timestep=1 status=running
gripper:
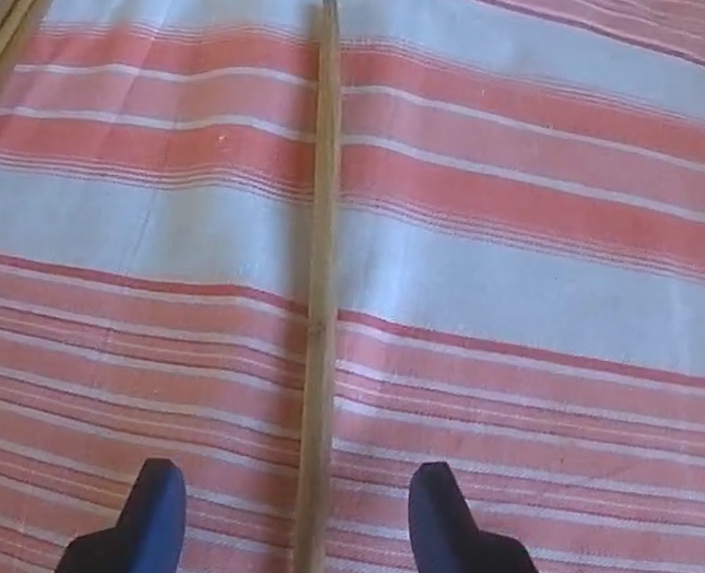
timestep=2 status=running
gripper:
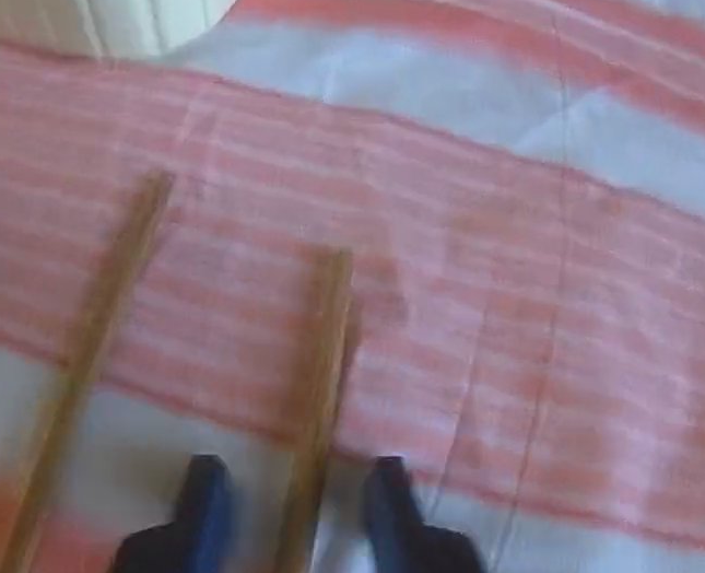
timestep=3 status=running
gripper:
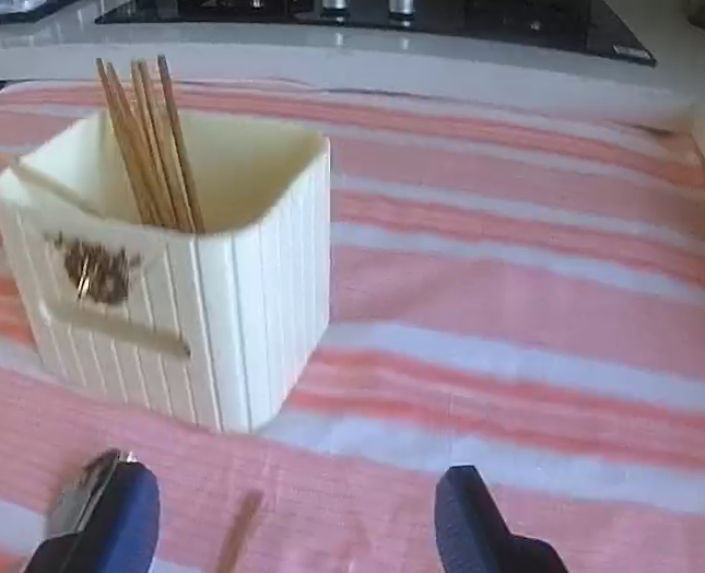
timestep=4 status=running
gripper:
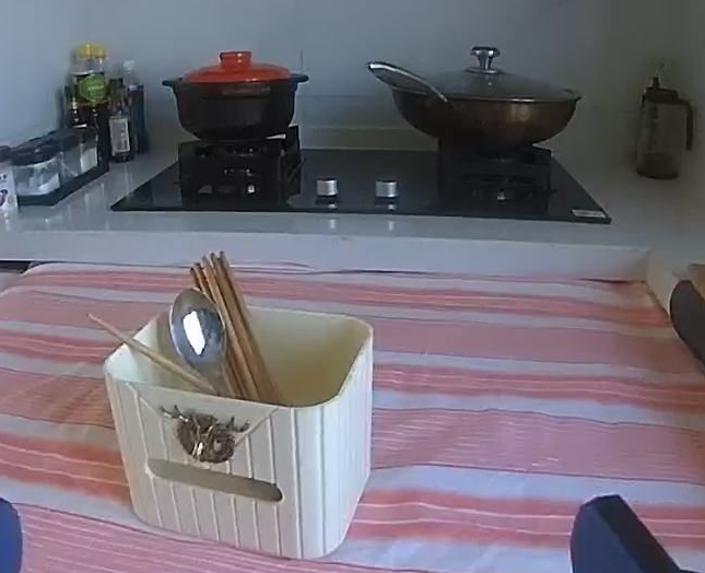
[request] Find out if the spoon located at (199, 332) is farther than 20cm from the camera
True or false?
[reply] True.
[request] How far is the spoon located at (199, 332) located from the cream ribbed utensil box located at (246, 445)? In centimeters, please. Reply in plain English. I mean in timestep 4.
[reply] 10.9cm or so.
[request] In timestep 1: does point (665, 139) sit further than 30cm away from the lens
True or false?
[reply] False.
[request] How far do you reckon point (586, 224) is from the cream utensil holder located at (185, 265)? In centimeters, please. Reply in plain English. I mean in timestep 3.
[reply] About 36.8cm apart.
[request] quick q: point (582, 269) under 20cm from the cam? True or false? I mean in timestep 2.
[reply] True.
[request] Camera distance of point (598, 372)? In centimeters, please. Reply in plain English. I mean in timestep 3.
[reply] 39.3cm, roughly.
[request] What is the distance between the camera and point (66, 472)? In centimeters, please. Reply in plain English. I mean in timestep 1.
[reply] About 13.3cm from the camera.
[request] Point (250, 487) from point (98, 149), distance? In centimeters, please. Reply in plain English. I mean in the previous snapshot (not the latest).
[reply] They're about 22.6cm apart.
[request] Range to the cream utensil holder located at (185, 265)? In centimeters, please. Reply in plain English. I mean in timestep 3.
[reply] I'd say 28.6cm.
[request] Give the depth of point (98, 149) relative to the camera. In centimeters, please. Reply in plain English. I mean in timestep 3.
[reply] Roughly 39.2cm from the viewpoint.
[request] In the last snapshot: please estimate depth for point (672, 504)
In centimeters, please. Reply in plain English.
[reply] It's 46.1cm away.
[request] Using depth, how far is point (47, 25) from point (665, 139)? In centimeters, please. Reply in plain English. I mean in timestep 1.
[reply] About 19.1cm apart.
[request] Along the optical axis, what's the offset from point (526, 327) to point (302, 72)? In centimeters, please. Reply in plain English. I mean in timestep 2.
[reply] Estimated 2.7cm.
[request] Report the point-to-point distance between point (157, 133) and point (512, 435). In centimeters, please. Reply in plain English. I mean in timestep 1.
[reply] About 11.6cm.
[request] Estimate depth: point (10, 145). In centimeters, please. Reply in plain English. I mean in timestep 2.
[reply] It's roughly 15.1cm from the lens.
